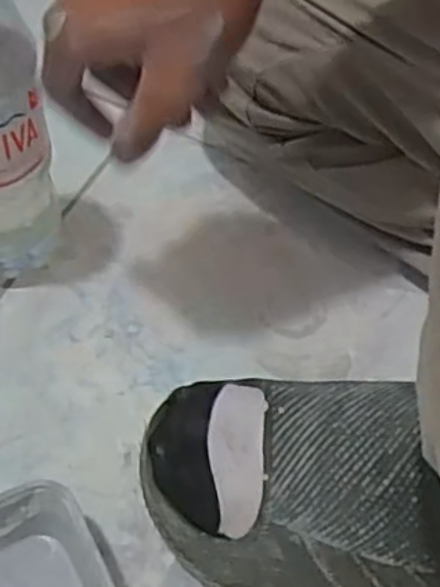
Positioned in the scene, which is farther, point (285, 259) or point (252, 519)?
point (285, 259)

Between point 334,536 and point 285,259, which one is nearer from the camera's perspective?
point 334,536

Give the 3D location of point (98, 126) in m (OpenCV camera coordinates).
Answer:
(-0.061, -0.084, 0.386)

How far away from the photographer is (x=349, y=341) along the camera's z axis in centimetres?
50.7

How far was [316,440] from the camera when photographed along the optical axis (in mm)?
395

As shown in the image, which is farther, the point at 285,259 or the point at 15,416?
the point at 285,259

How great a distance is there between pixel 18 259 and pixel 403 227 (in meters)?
0.246

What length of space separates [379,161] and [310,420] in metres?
0.164

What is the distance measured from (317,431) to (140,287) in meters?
0.173

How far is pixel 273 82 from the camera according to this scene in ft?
1.464

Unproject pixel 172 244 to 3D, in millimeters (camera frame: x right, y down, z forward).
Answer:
(-33, -34, 537)

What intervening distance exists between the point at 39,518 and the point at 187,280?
188 millimetres

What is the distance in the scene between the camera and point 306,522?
0.383 meters

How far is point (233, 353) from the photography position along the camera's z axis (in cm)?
49.5

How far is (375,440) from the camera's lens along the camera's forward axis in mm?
388

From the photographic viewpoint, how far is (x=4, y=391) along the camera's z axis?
1.537ft

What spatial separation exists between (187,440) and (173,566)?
0.075 metres

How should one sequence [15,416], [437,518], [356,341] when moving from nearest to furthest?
[437,518] → [15,416] → [356,341]

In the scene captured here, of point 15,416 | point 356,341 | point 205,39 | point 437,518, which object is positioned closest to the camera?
point 205,39

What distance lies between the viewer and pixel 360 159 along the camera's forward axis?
0.469 m

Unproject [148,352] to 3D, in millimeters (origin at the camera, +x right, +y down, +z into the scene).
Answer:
(-45, 37, 490)

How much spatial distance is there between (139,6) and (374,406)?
8.77 inches

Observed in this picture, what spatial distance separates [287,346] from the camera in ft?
1.649
